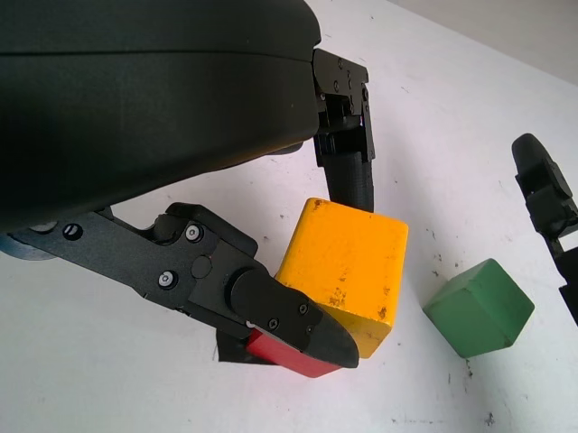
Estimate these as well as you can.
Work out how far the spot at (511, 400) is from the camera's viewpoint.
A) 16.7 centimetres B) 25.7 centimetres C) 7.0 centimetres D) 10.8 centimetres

B

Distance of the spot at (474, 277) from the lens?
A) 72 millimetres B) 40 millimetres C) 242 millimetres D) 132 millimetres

C

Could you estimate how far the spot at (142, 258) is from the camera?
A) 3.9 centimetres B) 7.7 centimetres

B

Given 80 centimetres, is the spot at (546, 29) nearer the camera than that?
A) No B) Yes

B

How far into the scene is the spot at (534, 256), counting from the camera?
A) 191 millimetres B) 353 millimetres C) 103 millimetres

B

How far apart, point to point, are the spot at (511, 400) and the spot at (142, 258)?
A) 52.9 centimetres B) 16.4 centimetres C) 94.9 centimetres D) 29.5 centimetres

D

